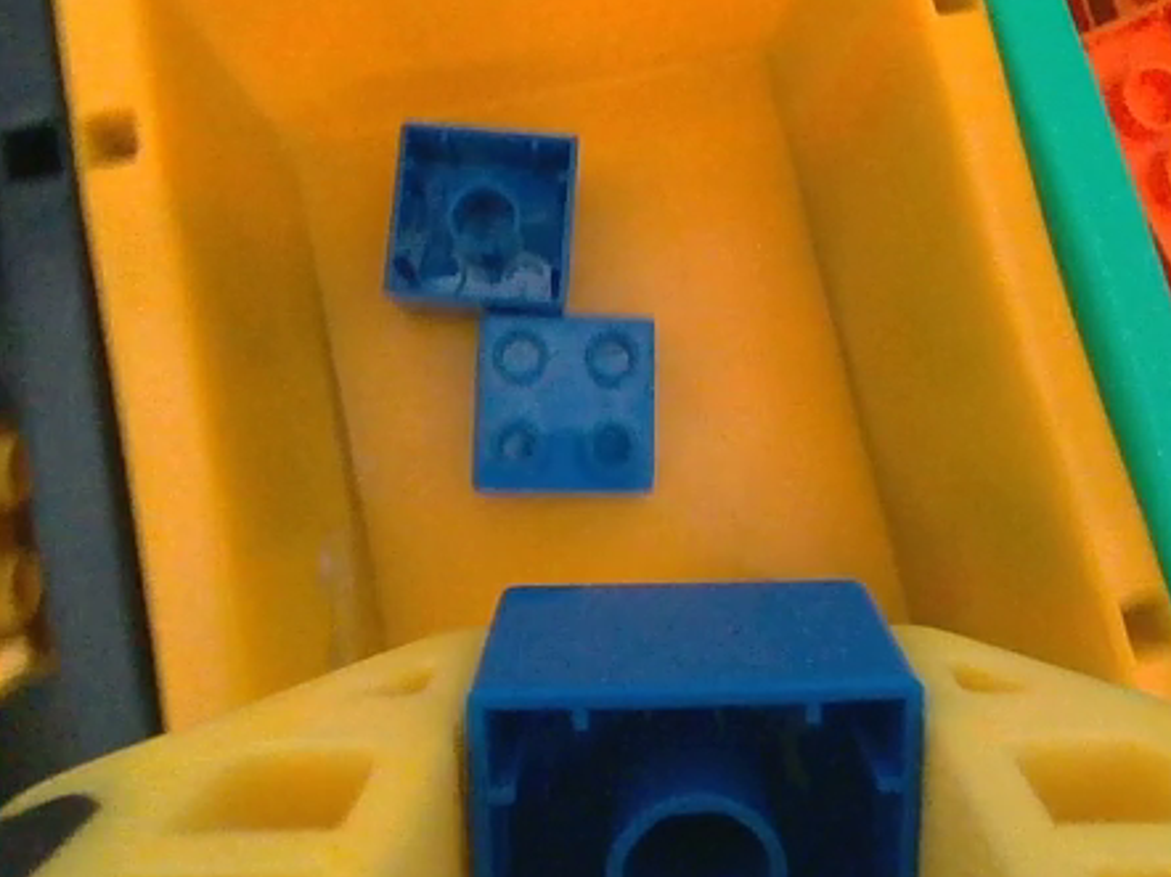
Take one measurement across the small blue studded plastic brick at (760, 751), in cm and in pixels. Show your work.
True size: about 3.2 cm
Endpoints: (470, 751), (923, 751)
Size in the image = 923 - 470 = 453 px
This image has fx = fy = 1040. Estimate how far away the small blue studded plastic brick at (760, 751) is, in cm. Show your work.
Distance from the camera = focal length * true size / size in the image = 1040 * 3.2 / 453 = 7.3 cm
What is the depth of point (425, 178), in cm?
18.6
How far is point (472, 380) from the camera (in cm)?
20.1
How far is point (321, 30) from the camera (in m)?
0.161
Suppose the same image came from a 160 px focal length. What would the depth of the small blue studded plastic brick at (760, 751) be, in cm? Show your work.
Distance from the camera = focal length * true size / size in the image = 160 * 3.2 / 453 = 1.1 cm
